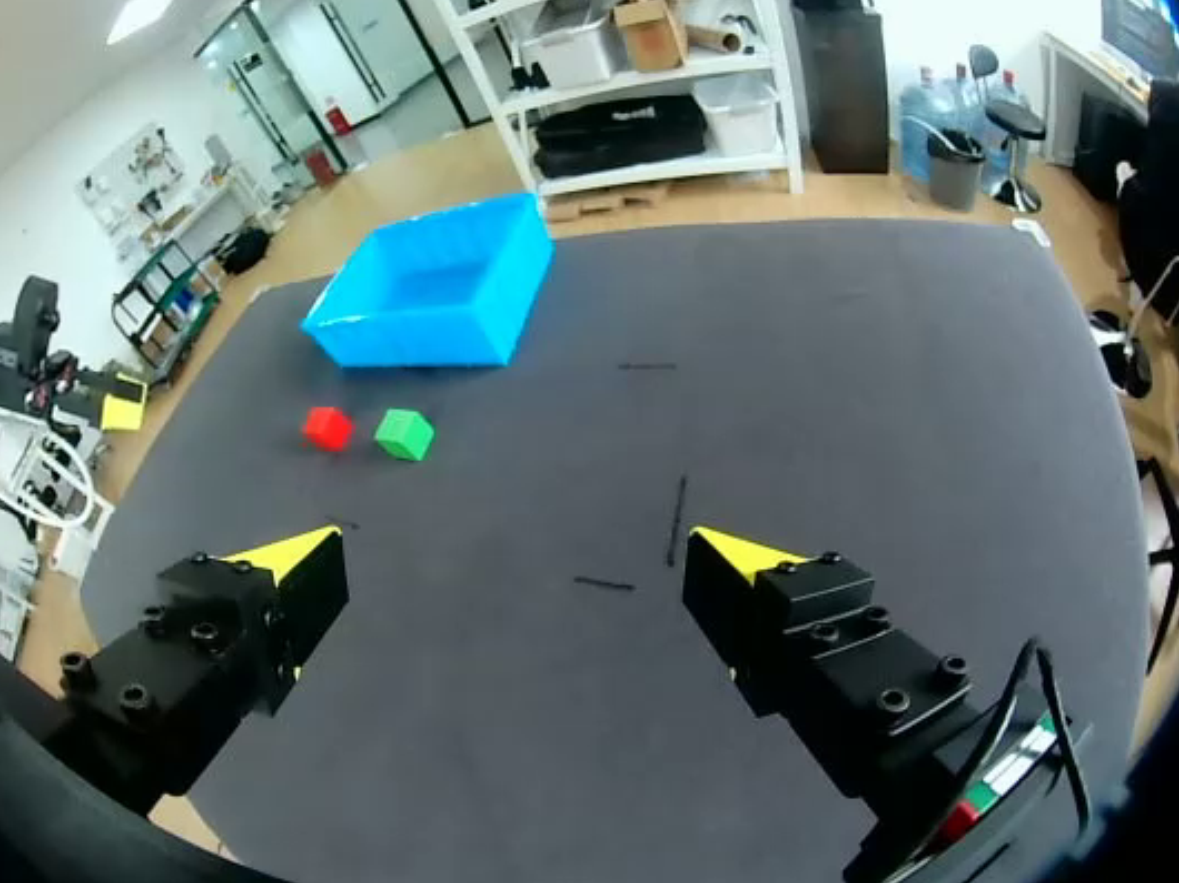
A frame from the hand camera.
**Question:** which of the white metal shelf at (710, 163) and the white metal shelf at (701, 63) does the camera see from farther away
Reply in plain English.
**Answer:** The white metal shelf at (710, 163) is further away.

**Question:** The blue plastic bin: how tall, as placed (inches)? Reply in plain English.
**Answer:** It's 2.8 inches tall.

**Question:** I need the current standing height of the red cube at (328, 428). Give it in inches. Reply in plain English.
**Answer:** It's 1.0 inches tall.

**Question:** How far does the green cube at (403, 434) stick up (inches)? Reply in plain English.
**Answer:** It's 1.0 inches tall.

